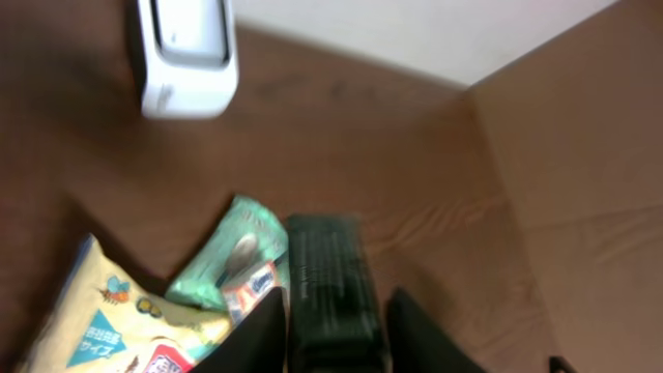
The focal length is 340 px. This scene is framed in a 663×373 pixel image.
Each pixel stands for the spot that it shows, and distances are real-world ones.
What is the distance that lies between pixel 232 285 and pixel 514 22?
74.3cm

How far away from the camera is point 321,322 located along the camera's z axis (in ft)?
0.243

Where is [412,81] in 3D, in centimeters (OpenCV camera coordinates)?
(17.8, -23.8, 75.1)

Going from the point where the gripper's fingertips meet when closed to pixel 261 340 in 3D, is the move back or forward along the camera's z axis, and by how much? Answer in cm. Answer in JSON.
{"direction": "back", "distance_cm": 2.5}

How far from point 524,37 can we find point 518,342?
0.673m

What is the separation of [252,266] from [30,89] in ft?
0.787

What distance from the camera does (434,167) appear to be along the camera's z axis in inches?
27.38

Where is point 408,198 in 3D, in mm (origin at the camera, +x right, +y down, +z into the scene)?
(134, 19, 599)

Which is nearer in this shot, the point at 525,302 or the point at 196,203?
the point at 196,203

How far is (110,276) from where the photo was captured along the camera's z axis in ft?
0.728

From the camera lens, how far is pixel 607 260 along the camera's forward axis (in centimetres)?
74.9

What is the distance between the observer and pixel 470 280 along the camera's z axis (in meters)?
0.652

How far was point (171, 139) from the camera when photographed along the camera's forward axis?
0.346m

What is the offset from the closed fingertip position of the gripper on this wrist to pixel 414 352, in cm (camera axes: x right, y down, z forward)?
(1.6, -0.3, -3.3)

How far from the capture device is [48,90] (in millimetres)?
286

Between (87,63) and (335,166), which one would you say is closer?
(87,63)

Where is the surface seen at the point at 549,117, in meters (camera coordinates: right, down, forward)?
(0.529, -0.171, 0.816)

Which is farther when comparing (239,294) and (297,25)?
(297,25)

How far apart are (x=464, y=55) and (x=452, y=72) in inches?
2.45

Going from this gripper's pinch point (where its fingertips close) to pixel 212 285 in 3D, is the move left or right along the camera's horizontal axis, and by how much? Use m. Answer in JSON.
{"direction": "left", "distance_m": 0.107}

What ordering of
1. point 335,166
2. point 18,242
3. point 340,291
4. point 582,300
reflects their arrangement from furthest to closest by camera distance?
point 582,300 → point 335,166 → point 18,242 → point 340,291

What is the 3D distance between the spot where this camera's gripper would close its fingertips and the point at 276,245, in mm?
270

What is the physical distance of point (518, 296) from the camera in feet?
2.528

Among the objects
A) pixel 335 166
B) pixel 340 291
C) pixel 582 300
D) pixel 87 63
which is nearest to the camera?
pixel 340 291

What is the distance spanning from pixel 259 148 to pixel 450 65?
570 mm

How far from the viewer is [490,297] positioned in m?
0.682

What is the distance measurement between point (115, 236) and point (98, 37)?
0.654ft
